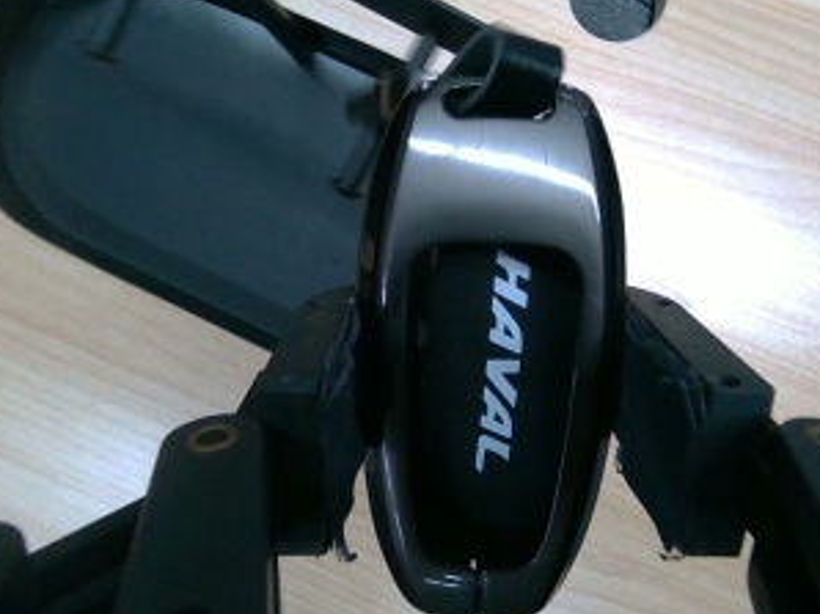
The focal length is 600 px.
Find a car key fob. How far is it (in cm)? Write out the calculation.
Location: (491, 257)
Edges: (364, 323), (617, 323)
Span in the image = 617 − 364 = 253 px
Real span ≈ 3.8 cm
Depth = focal length × real span / span in the image = 600 × 3.8 / 253 = 9.0 cm
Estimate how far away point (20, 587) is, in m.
0.053
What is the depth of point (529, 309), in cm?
8.9
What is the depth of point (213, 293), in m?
0.319
